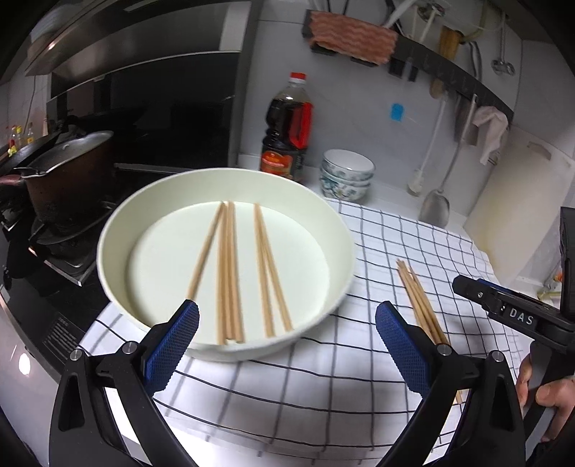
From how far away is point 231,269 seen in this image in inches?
9.59

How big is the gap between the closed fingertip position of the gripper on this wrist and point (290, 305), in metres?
0.104

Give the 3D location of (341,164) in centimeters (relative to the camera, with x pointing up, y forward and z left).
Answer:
(15.4, 42.0, -10.9)

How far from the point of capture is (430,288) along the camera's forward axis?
314 millimetres

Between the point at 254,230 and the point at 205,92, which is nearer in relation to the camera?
the point at 254,230

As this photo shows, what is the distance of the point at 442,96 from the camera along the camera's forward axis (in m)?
0.353

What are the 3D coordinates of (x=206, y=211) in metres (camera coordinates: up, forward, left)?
(0.045, 0.329, 0.129)

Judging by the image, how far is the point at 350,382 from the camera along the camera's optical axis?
0.608ft

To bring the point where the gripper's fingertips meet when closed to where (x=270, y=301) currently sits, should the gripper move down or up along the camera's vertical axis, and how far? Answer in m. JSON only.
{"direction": "down", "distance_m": 0.030}

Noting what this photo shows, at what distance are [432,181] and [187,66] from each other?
26.29 inches

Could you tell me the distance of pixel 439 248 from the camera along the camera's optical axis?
0.409 m

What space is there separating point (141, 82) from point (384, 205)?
0.698 meters

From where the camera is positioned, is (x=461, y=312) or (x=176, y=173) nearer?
(x=461, y=312)

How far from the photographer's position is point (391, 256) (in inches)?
14.27

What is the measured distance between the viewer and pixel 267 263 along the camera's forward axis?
26.6 centimetres

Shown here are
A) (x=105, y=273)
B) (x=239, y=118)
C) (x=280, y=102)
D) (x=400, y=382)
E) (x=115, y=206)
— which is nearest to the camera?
(x=105, y=273)

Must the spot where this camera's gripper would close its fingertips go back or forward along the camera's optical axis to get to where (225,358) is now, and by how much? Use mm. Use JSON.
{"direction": "forward", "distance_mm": 21}

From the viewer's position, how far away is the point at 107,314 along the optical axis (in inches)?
6.56

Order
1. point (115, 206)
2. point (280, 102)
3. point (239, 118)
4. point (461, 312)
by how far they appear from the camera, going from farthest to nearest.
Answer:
1. point (239, 118)
2. point (280, 102)
3. point (461, 312)
4. point (115, 206)

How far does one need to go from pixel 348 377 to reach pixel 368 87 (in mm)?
545

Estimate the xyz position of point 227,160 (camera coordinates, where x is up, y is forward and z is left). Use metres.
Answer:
(0.181, 0.463, 0.136)

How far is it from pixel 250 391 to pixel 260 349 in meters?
0.065

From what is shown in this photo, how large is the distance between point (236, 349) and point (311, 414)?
105 mm

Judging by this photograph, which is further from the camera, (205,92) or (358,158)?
(358,158)

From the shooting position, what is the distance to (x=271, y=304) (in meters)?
0.224

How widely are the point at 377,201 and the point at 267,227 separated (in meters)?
0.350

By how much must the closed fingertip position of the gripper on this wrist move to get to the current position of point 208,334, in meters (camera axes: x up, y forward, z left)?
(-0.052, 0.052, 0.073)
